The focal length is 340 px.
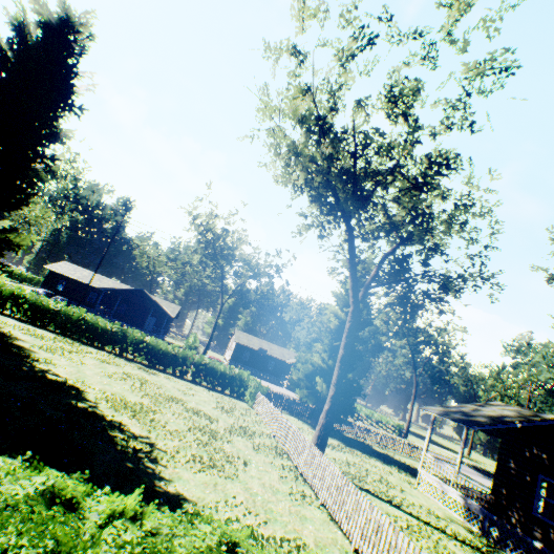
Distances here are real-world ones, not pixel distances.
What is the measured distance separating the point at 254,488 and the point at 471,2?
17.6 m

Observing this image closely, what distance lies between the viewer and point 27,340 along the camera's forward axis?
63.2 ft

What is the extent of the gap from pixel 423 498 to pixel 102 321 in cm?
2550

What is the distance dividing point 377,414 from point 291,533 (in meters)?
51.1

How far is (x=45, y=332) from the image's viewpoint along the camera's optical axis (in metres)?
24.1

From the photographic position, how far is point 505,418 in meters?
19.1

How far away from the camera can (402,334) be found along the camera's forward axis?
181 feet

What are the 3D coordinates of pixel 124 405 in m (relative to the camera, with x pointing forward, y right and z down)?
(14.01, -6.40, 5.40)

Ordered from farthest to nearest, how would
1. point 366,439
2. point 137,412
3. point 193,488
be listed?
point 366,439 → point 137,412 → point 193,488

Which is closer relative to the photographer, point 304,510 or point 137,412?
point 304,510

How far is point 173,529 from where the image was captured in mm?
4215

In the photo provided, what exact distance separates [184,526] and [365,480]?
16.1 metres

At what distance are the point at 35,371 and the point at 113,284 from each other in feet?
156

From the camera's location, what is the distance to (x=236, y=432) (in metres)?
16.8

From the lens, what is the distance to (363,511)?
372 inches

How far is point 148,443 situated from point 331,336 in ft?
72.9

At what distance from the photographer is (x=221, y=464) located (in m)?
11.7

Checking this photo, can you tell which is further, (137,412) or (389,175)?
(389,175)

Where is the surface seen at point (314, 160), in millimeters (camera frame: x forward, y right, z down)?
(18526, 2048, -6430)

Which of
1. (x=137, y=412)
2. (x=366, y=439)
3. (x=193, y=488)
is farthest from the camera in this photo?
(x=366, y=439)

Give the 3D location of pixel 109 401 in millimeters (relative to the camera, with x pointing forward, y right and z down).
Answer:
(14007, -7020, 5225)

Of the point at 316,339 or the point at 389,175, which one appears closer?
the point at 389,175

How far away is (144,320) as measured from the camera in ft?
181
